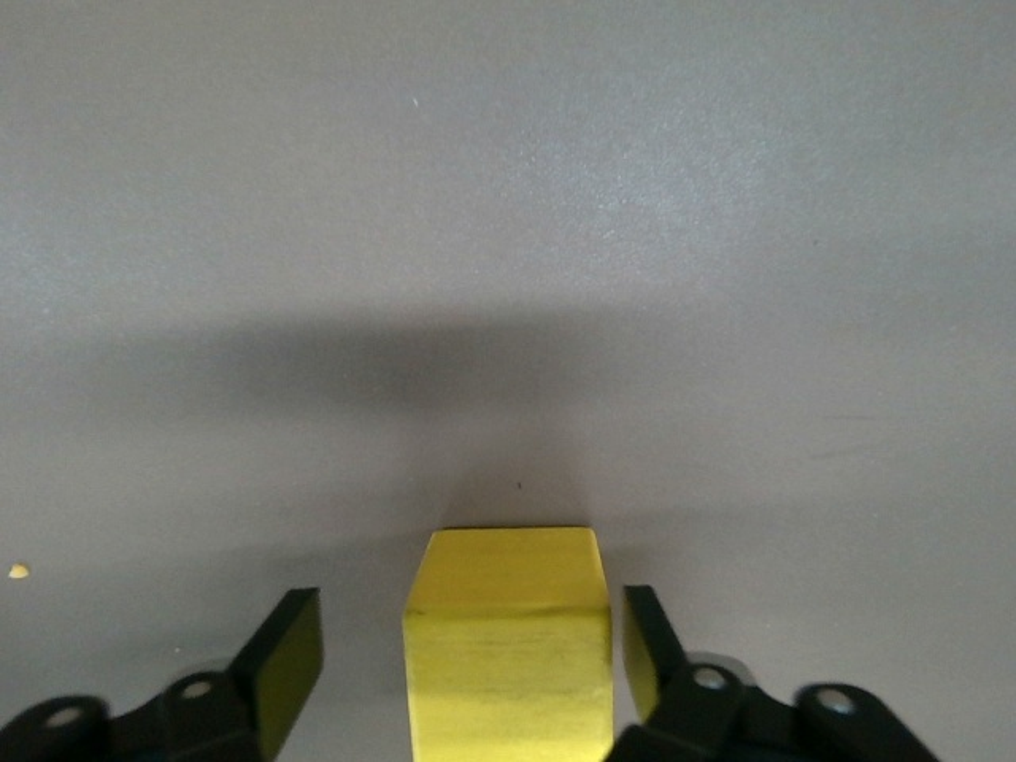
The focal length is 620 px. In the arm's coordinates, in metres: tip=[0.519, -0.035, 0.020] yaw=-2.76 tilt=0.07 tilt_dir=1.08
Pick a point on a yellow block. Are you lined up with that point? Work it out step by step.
Yellow block: at (505, 623)
Going straight down, the gripper lands at: (471, 607)
Offset right in the image: about 0.010 m
Offset up in the image: about 0.010 m, ignoring height (the point only appears below the landing spot because of the viewpoint)
Image right, in the arm's axes = (cos(yaw), sin(yaw)) = (cos(-2.76), sin(-2.76)) = (-0.928, -0.372)
Image up, in the arm's axes = (-sin(yaw), cos(yaw)) = (0.372, -0.928)
Move = offset right * image right + offset up * image up = 0.010 * (-0.928, -0.372) + 0.010 * (0.372, -0.928) = (-0.006, -0.013) m
New position = tip + move = (0.519, -0.035) + (-0.006, -0.013) = (0.513, -0.048) m
Length of the move = sqrt((-0.006)^2 + (-0.013)^2) = 0.014 m
Lined up (within 0.02 m)? 0.014 < 0.02, so yes
